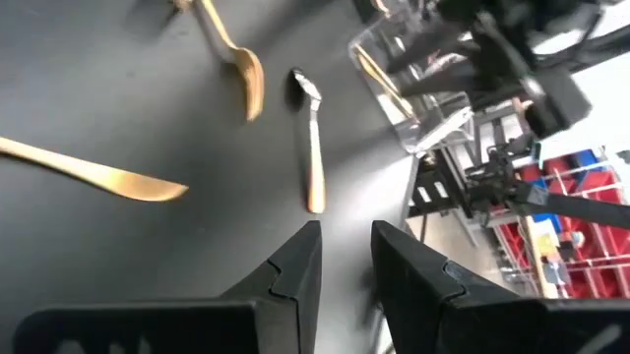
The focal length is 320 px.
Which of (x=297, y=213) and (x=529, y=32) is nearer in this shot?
(x=529, y=32)

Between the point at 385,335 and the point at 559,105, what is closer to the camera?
the point at 559,105

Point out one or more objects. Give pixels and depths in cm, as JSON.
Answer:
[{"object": "spoon", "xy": [315, 160], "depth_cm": 32.5}]

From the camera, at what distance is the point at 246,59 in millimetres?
273

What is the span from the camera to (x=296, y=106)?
337 millimetres

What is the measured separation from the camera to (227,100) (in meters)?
0.259

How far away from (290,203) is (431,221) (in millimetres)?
3092

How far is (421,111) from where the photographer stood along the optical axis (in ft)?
2.187

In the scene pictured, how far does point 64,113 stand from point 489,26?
27.3 centimetres

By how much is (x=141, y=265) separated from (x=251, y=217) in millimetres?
86

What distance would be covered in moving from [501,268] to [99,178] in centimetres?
459.4

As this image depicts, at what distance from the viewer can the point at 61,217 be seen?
152 millimetres

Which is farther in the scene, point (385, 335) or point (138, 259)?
point (385, 335)

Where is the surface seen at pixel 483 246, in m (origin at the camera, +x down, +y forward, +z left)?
(0.857, 4.100, -2.142)

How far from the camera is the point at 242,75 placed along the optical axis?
0.924ft

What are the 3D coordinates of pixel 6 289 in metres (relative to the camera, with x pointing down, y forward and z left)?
(0.045, 0.131, 0.129)

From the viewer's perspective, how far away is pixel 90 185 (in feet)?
0.540

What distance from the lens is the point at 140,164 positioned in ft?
0.617
